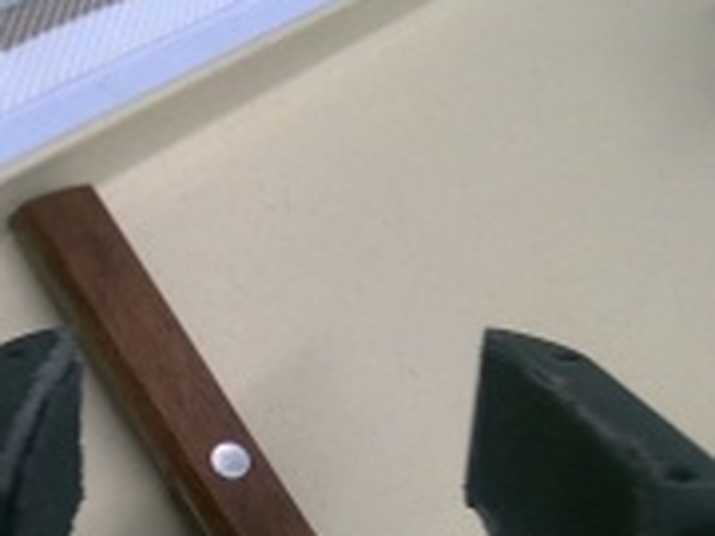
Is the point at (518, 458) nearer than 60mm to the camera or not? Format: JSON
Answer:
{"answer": false}
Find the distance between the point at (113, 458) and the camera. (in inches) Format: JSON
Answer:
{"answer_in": 5.4}
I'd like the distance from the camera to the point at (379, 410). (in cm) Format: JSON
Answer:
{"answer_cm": 16.6}
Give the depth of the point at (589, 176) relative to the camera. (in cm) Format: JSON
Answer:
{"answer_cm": 24.2}
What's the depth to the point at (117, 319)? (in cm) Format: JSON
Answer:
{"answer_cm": 13.8}
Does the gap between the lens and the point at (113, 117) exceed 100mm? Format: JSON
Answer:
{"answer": true}
